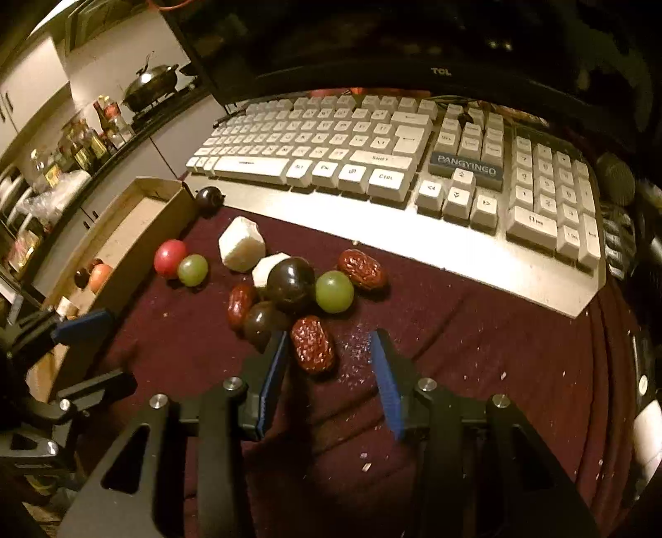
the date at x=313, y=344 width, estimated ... 1.9cm
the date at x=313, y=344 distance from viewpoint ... 11.6cm
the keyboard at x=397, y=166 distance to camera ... 15.7cm
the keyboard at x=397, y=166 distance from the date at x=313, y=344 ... 12.5cm
